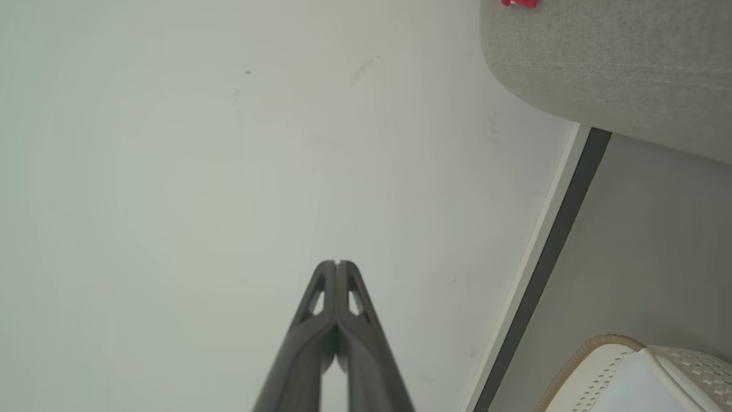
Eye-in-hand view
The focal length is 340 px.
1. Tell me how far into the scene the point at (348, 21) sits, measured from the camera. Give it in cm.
49.5 cm
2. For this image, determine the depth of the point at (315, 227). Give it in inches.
23.2 in
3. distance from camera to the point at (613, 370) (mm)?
418 mm
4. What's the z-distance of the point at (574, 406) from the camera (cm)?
44.5 cm
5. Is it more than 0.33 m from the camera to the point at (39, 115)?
yes
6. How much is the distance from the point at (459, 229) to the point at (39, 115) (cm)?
69.3 cm
